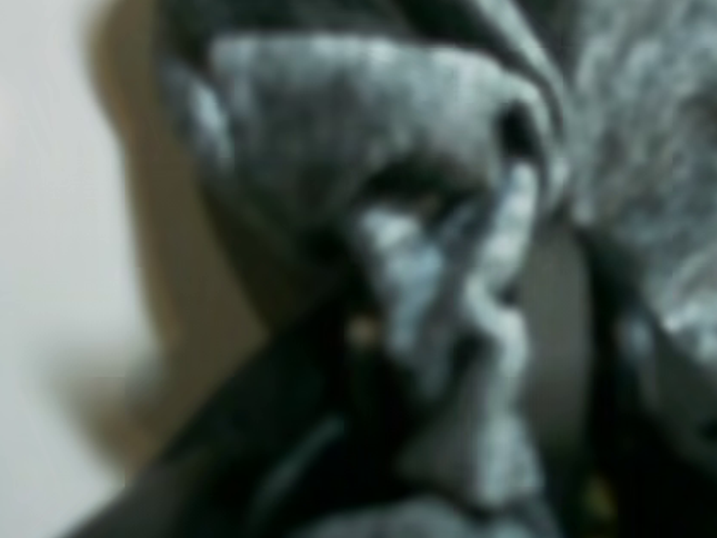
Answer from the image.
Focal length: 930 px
[INFO] true distance the spot at pixel column 98, row 16 to the spot at pixel column 81, row 400: 1.8 inches
[INFO] the spot at pixel column 113, row 48 ↔ the spot at pixel column 209, row 242 distance: 1.0 inches
[INFO] estimated 3D distance, the spot at pixel column 149, row 124 to the spot at pixel column 134, row 396: 1.3 inches
[INFO] the spot at pixel column 98, row 16 range from camera: 4.7 inches
[INFO] the spot at pixel column 134, row 396 camera range: 4.4 inches
[INFO] the spot at pixel column 81, row 400 depth value: 4.5 inches
[INFO] viewer distance to the spot at pixel column 113, row 48: 4.6 inches
